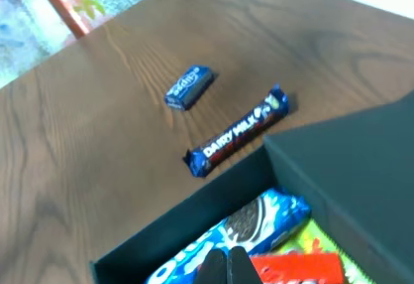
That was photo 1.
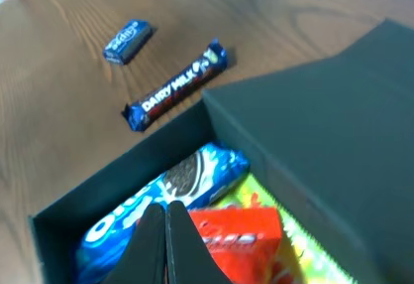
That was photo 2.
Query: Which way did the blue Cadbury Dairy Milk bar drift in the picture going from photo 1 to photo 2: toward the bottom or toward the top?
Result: toward the top
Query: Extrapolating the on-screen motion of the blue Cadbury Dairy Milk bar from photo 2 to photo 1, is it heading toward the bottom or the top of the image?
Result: the bottom
